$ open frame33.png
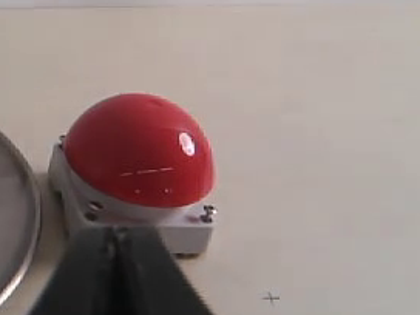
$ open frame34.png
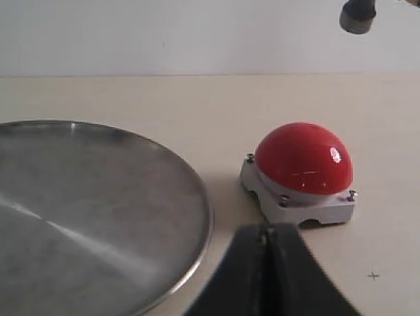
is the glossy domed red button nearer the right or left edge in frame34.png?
Right.
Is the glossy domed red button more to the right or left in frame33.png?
Left.
